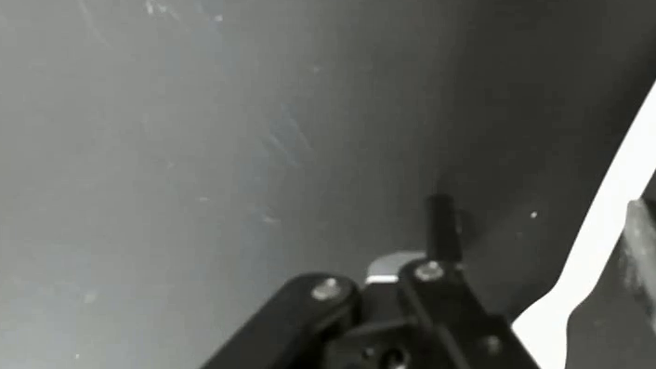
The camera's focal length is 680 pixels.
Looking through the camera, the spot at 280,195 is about 18 cm away.
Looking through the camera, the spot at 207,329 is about 19 cm away.
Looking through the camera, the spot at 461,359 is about 9 cm away.
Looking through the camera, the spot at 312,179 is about 17 cm away.
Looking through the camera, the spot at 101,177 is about 18 cm away.
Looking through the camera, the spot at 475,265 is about 18 cm away.
